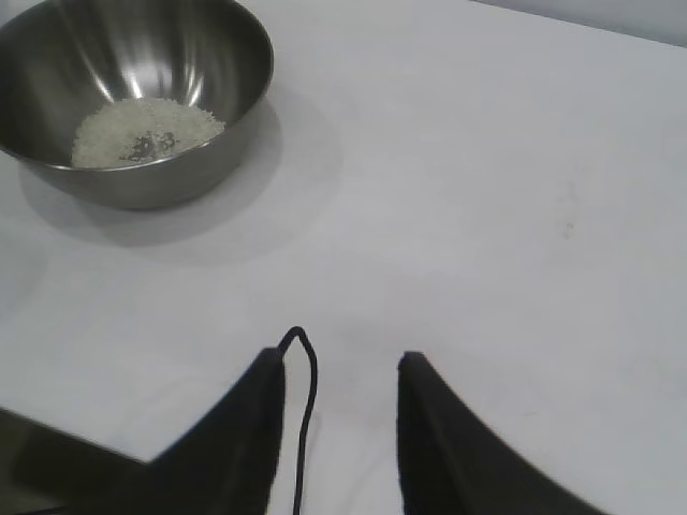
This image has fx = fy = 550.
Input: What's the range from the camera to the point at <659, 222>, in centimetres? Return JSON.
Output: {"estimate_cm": 39.2}
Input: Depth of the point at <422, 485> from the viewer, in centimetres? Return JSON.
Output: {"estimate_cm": 9.5}
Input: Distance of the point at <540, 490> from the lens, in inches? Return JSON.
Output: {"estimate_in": 2.9}
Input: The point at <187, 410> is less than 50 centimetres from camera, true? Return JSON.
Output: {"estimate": true}
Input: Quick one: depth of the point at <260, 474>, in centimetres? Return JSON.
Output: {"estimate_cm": 9.0}
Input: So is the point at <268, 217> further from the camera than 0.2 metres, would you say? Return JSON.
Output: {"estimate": true}
